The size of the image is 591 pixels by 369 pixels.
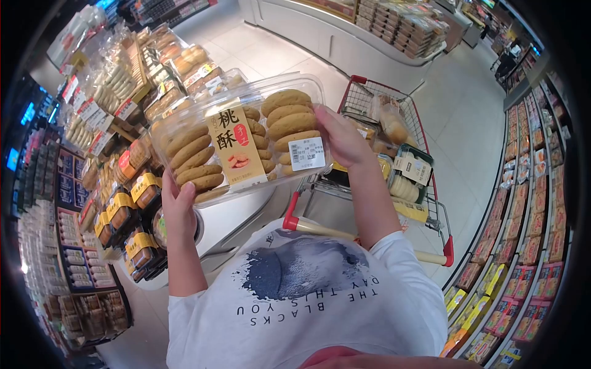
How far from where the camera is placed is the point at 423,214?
404 mm

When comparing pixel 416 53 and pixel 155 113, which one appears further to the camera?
pixel 416 53

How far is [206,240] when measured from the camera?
0.70 m

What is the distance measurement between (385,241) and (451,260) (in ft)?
0.99

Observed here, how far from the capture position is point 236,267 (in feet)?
0.84

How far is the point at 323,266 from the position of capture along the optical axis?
0.792 feet

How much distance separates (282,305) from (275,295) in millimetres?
18

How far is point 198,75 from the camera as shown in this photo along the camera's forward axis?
2.502 feet

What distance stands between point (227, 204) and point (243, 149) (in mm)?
590

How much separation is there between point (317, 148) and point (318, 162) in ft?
0.06

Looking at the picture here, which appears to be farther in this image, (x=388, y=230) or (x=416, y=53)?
(x=416, y=53)

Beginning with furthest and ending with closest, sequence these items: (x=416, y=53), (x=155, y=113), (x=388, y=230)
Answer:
1. (x=416, y=53)
2. (x=155, y=113)
3. (x=388, y=230)

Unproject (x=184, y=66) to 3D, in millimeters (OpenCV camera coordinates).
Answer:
(-582, -639, 778)

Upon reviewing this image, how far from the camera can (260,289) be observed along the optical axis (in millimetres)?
219

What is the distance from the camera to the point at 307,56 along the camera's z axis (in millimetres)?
1806

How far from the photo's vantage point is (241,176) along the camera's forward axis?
0.24m

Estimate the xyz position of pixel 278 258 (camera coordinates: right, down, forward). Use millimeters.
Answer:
(-16, 116, 272)

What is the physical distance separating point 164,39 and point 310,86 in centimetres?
182.8

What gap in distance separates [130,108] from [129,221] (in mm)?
474

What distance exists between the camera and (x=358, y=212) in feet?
1.06

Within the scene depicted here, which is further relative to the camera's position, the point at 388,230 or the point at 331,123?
the point at 388,230

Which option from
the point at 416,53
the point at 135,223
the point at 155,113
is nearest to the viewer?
the point at 135,223

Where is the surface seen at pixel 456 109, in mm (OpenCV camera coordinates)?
(1911, -837, 1403)
